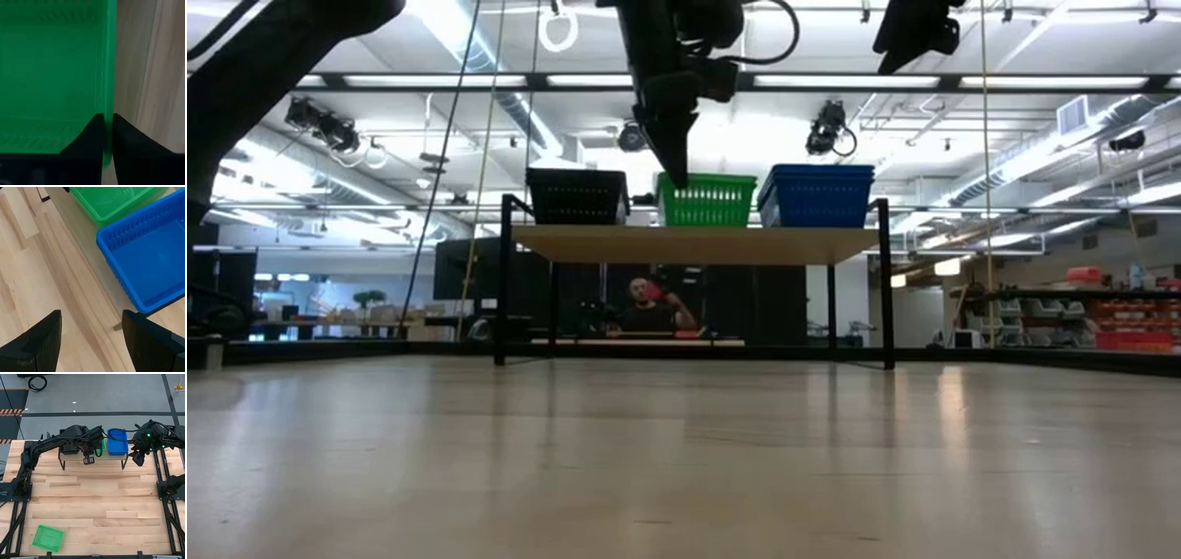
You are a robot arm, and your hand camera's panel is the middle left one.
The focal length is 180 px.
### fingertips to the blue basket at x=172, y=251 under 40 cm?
Yes

